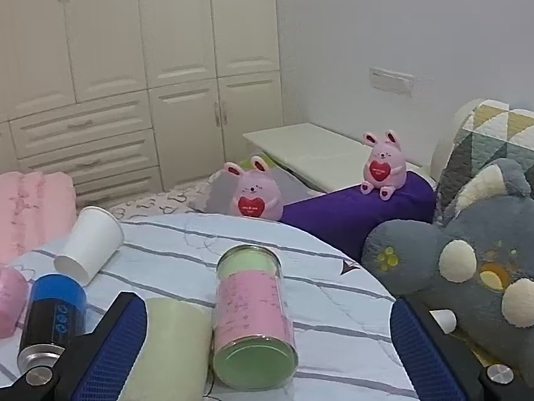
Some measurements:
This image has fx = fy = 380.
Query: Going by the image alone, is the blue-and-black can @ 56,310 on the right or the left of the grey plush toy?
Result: left
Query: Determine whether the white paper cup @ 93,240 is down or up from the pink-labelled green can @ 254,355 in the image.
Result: up
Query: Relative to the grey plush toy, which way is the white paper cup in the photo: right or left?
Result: left
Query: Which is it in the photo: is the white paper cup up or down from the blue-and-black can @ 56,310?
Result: up
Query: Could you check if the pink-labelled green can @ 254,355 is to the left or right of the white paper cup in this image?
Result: right
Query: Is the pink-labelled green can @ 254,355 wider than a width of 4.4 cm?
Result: yes
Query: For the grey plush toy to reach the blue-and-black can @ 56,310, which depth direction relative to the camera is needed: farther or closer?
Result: closer
